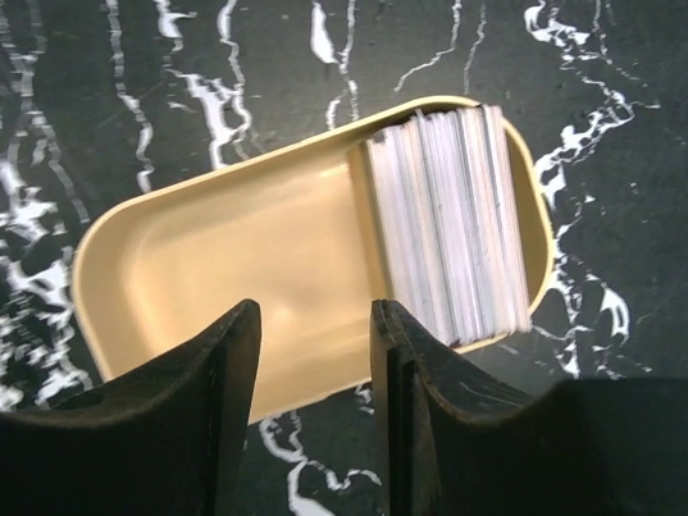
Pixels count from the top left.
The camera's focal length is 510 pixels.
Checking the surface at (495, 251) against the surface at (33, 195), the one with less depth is the surface at (495, 251).
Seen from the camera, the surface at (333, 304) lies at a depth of 24.1 cm.
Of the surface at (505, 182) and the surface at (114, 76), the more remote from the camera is the surface at (114, 76).
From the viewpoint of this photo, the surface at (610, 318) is 25.0 cm away.
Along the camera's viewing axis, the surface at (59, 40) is 22.5 cm out.
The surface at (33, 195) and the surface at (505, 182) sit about 21.1 cm from each other.
